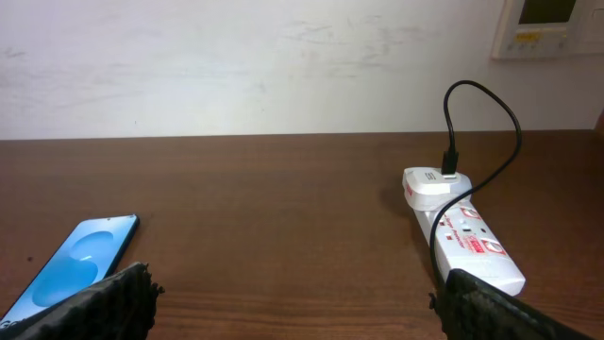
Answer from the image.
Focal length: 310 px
(1) To close the gap between the phone at (85, 260) and the white adapter at (470, 250) by moving only the white adapter at (470, 250), which way should the arm slide it in the image, left or right?
(A) right
(B) left
Solution: B
(2) With pixel x growing to the right, is the x of the white adapter at (470, 250) minus the x of the phone at (85, 260) negative or positive?
(A) negative
(B) positive
Solution: B
